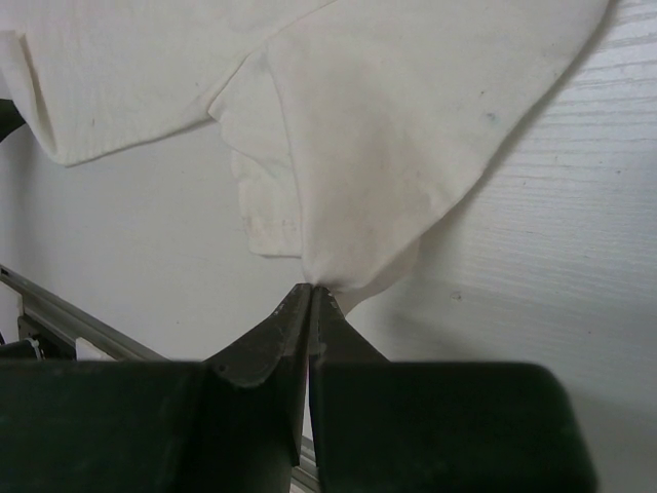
(1) How far is the spot at (x=223, y=120) from me, looking through this camera?
Options: 0.50m | 1.00m | 1.99m | 0.25m
Solution: 0.25m
(2) Taking 0.4m as the threshold, is the spot at (x=358, y=275) beyond it from the camera?
Options: Yes | No
Solution: No
(3) Tell me the distance from the camera to the spot at (x=503, y=292).
Options: 0.16m | 0.09m
Solution: 0.16m
(4) the depth at the spot at (x=429, y=220)?
Options: 0.17m | 0.09m | 0.32m
Solution: 0.17m
(5) What distance is the spot at (x=165, y=224) from the camera at?
Options: 1.86m | 0.56m | 1.02m | 0.31m
Solution: 0.31m
(6) Can you tell how far the spot at (x=493, y=113) is from the camera?
Options: 0.27m | 0.15m
Solution: 0.15m
